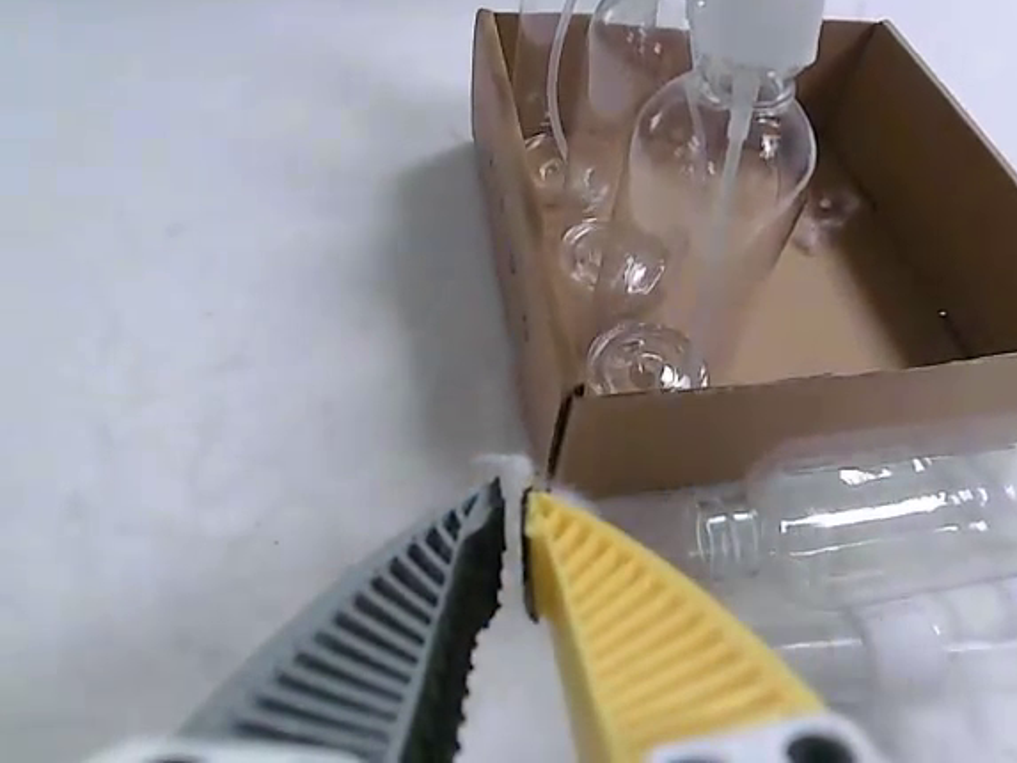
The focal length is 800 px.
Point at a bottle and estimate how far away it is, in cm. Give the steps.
Location: (723, 142)
Opposite edges: (632, 131), (809, 177)
Size in pixels = sqrt((809 - 632)^2 + (177 - 131)^2) = 183 px
True size ≈ 4.1 cm
Depth = focal length * true size / size in pixels = 800 * 4.1 / 183 = 17.9 cm
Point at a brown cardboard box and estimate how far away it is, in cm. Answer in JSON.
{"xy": [952, 323], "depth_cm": 26.5}
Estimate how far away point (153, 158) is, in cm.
26.6
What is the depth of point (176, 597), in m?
0.183
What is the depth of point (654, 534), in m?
0.208
